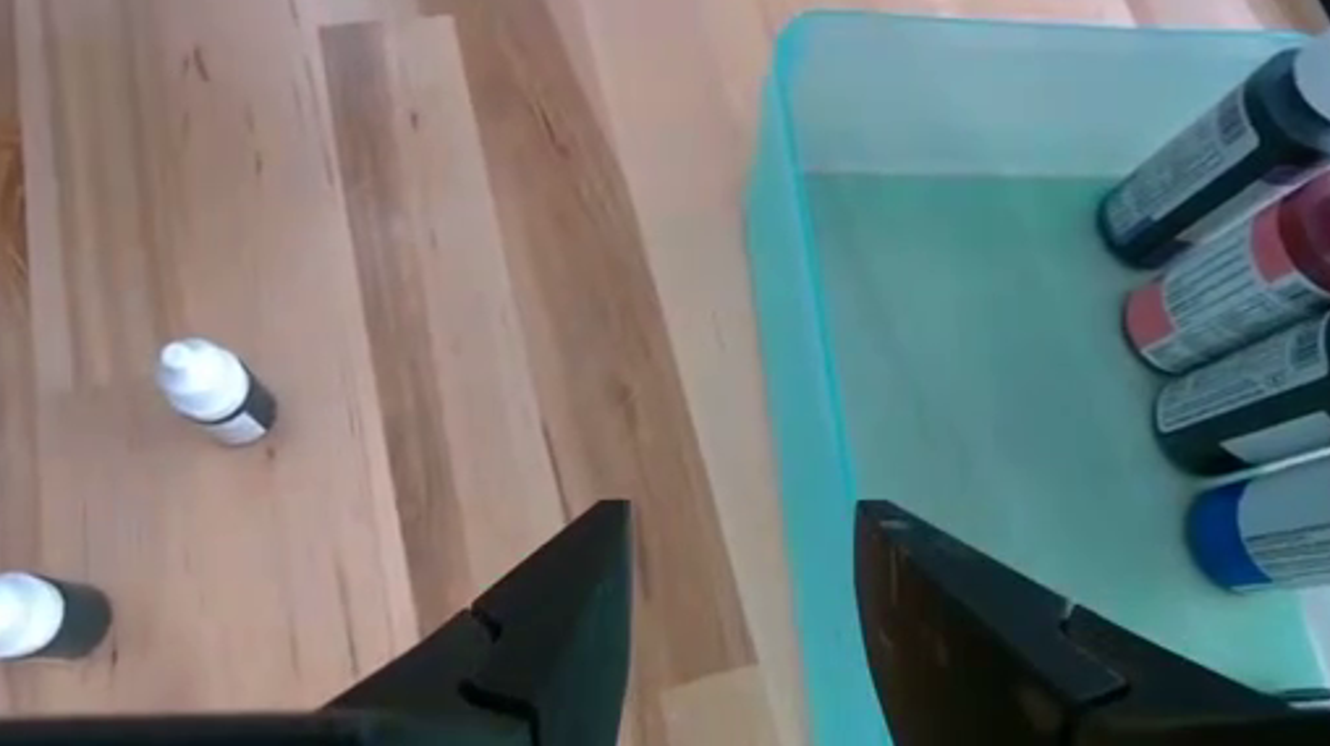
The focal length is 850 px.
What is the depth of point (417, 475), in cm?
23.9
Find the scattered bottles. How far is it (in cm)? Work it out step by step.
Location: (215, 391)
Edges: (192, 423), (237, 356)
Size in pixels = √((237 - 192)² + (423 - 356)²) = 81 px
Actual size ≈ 2.0 cm
Distance from the camera = focal length · actual size / size in pixels = 850 · 2.0 / 81 = 21.0 cm
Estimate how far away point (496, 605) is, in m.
0.075
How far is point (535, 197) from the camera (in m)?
0.272
